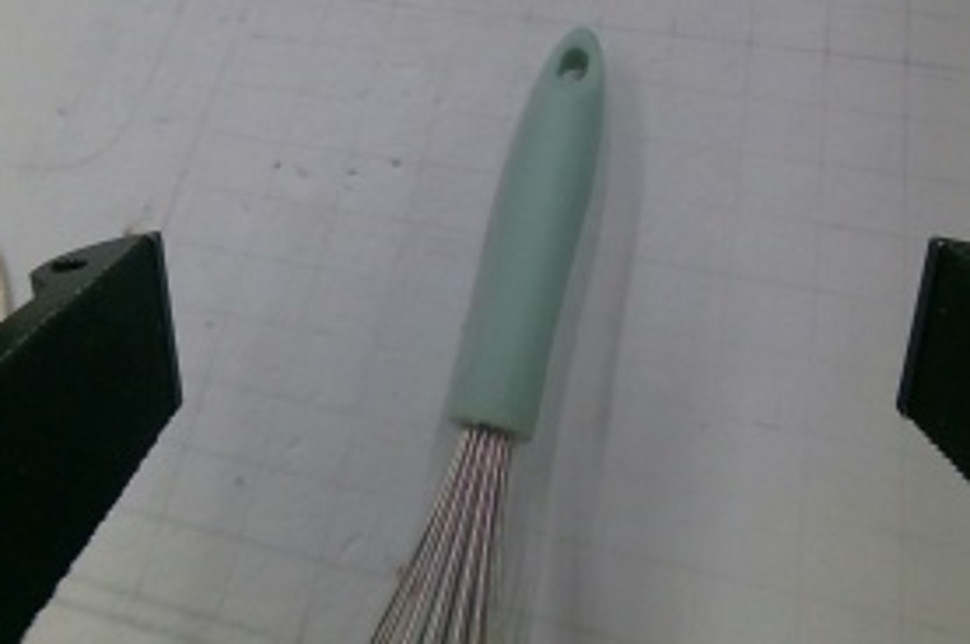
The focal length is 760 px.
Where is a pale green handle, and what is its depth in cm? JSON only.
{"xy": [541, 197], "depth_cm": 20.8}
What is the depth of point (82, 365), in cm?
7.4
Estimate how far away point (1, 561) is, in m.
0.06
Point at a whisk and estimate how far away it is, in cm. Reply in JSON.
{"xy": [442, 600], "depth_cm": 19.0}
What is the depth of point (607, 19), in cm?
25.5
